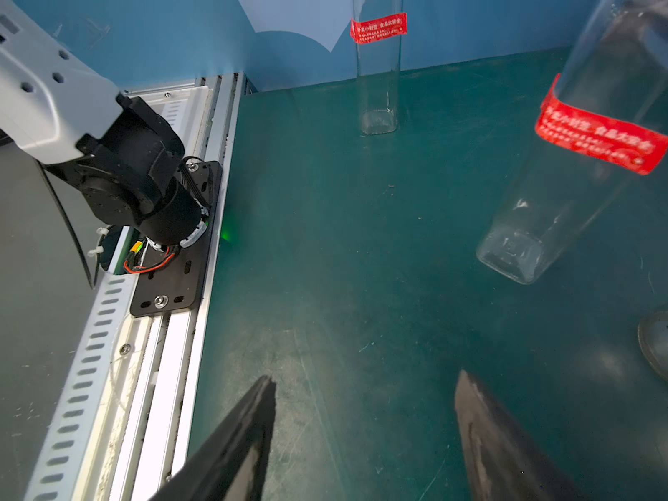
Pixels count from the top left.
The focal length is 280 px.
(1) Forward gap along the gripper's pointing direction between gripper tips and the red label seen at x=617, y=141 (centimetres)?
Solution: 8.3 cm
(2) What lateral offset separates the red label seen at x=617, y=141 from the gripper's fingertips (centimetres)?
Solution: right by 12.7 cm
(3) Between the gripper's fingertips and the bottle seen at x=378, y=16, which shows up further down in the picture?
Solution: the gripper's fingertips
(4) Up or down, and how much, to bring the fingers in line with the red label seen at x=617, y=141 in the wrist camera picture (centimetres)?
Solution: up by 6.4 cm
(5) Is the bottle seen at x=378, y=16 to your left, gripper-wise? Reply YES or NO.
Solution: NO
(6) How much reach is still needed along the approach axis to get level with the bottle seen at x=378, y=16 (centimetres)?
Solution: 30.3 cm
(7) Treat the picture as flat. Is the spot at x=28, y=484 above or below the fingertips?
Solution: below
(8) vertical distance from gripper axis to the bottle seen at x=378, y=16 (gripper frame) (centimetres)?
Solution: up by 14.8 cm
